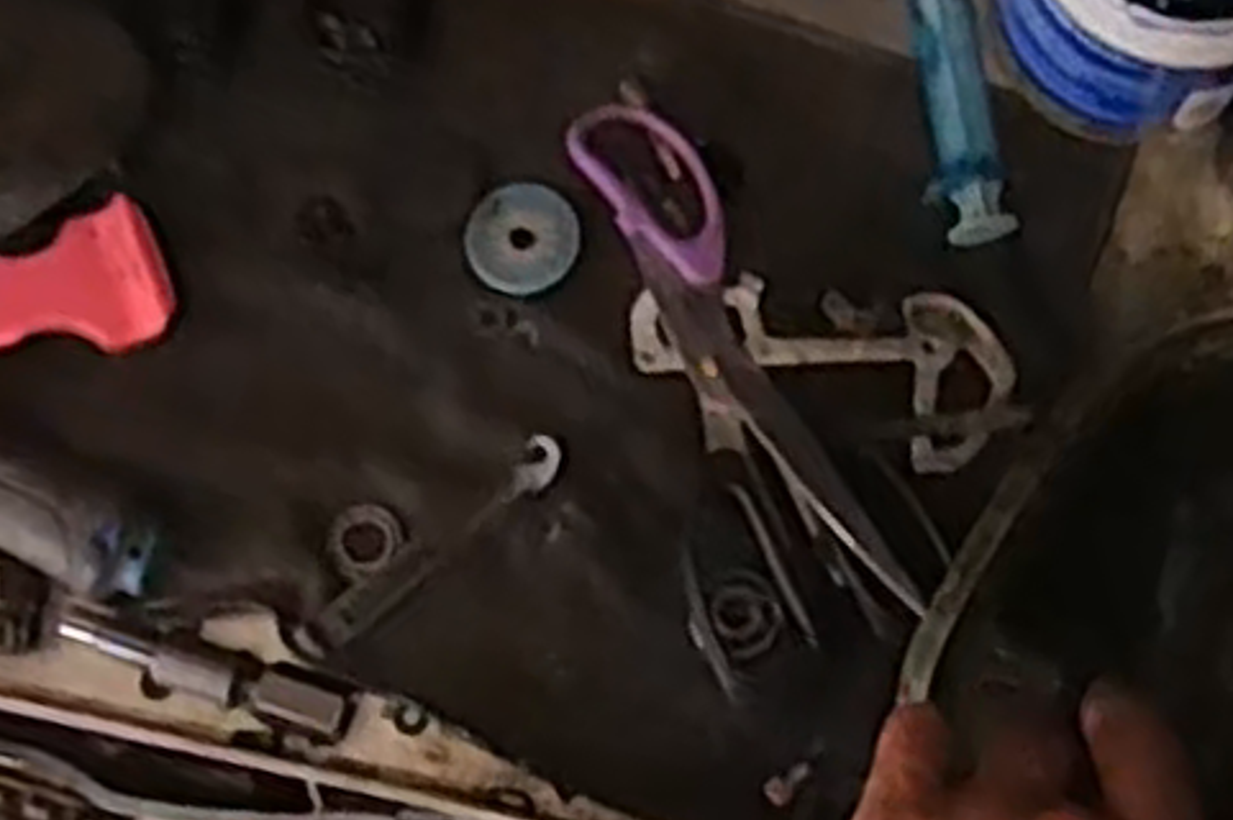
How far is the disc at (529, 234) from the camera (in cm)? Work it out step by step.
Edges: (461, 241), (582, 241)
Real size ≈ 4.0 cm
Size in the image = 582 − 461 = 121 px
Focal length ≈ 1740 px
Depth = focal length × real size / size in the image = 1740 × 4.0 / 121 = 57.5 cm
